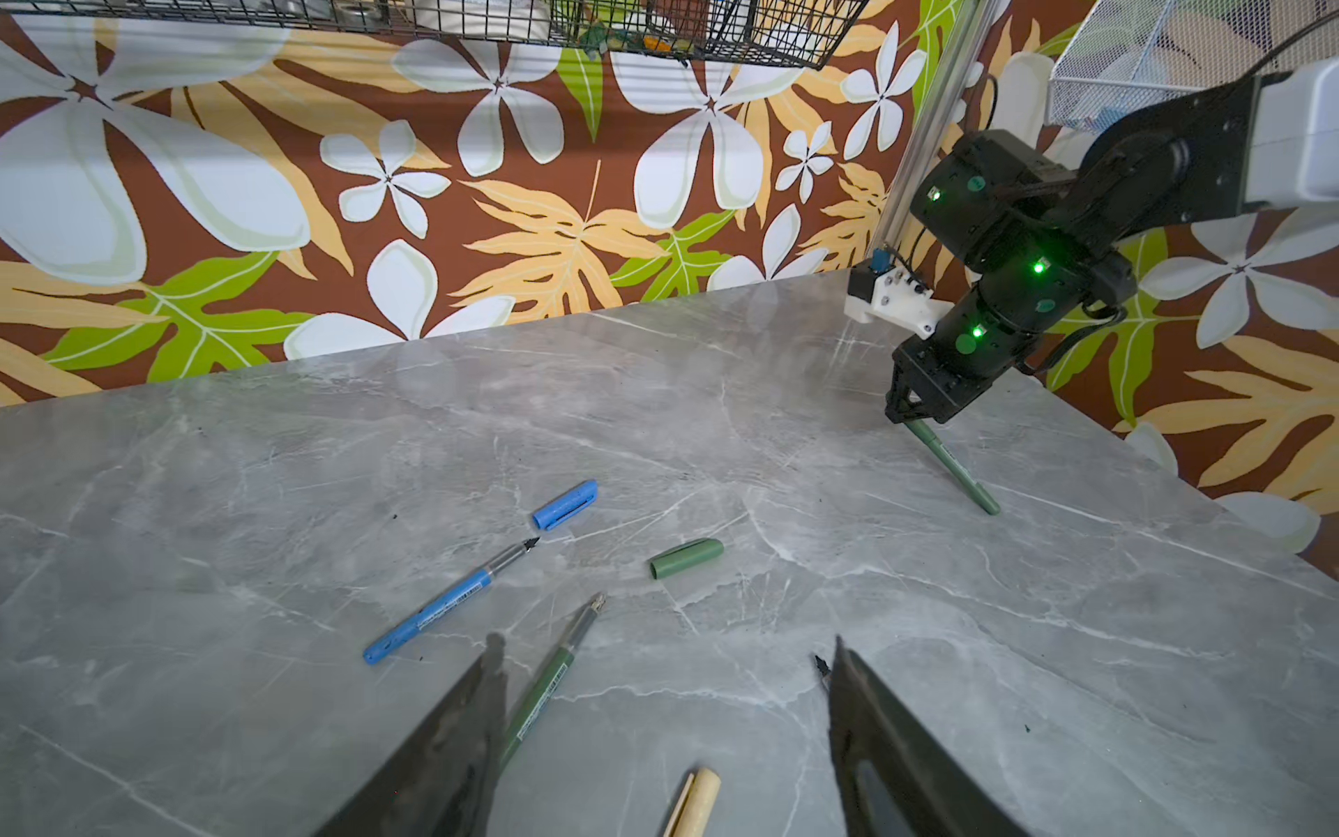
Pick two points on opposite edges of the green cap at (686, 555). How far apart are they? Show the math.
True size: about 6.0 cm
Edges: (650, 570), (721, 542)
Size in the image = sqrt((721 - 650)^2 + (570 - 542)^2) = 76 px
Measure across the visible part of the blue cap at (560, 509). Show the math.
True size: about 5.7 cm
Edges: (534, 526), (597, 486)
Size in the image = sqrt((597 - 534)^2 + (526 - 486)^2) = 75 px
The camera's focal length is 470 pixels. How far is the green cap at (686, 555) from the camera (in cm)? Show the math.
Depth = focal length * true size / size in the image = 470 * 6.0 / 76 = 37.1 cm
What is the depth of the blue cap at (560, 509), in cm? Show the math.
Depth = focal length * true size / size in the image = 470 * 5.7 / 75 = 35.7 cm
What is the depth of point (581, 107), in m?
0.465
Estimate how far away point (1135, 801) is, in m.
0.281
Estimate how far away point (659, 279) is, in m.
0.634
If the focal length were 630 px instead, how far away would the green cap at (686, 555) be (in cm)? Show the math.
Depth = focal length * true size / size in the image = 630 * 6.0 / 76 = 49.7 cm
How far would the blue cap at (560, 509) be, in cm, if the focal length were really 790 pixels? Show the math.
Depth = focal length * true size / size in the image = 790 * 5.7 / 75 = 60.0 cm
